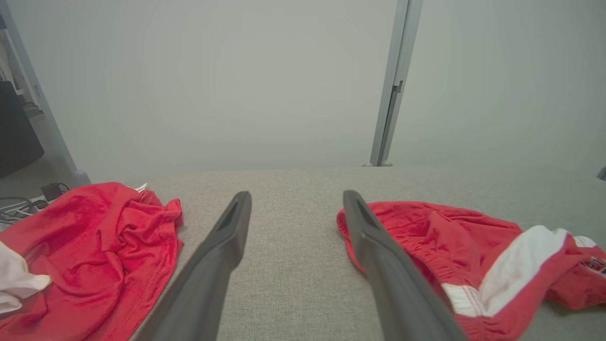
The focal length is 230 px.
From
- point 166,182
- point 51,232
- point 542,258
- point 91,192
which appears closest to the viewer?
point 542,258

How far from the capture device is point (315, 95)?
68.1cm

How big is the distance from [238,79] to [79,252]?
0.535m

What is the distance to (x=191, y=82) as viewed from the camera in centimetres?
63.5

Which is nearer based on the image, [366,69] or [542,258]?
[542,258]

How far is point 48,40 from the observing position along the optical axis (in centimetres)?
54.6

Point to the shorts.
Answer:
(426, 231)

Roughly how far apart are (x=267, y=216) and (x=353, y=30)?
558 mm

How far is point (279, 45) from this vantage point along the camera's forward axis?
2.003ft

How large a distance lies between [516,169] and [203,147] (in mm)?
809

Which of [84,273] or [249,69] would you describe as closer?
[84,273]

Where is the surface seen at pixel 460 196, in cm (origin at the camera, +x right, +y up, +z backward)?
(25.9, -2.5, -37.8)

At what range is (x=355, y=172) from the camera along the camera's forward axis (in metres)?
0.462

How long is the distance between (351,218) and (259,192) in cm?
31.3

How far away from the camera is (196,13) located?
0.557 meters

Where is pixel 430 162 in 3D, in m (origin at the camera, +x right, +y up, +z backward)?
(0.454, 0.066, -0.825)

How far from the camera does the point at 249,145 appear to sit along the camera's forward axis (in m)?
0.741

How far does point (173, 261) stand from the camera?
0.822ft
